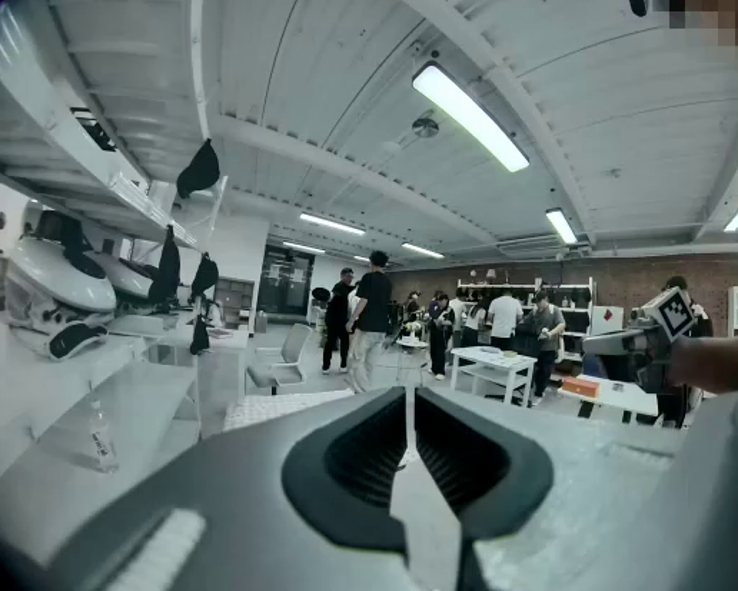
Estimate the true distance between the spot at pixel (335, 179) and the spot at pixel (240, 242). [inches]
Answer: 110.2 inches
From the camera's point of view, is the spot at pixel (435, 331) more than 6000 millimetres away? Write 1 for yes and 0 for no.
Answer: 0
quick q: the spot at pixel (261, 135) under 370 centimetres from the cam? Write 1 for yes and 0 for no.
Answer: 1
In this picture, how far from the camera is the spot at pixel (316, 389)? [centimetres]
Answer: 272.9 centimetres
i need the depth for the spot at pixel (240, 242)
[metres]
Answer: 4.413 metres
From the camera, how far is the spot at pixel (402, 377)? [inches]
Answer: 135.3 inches
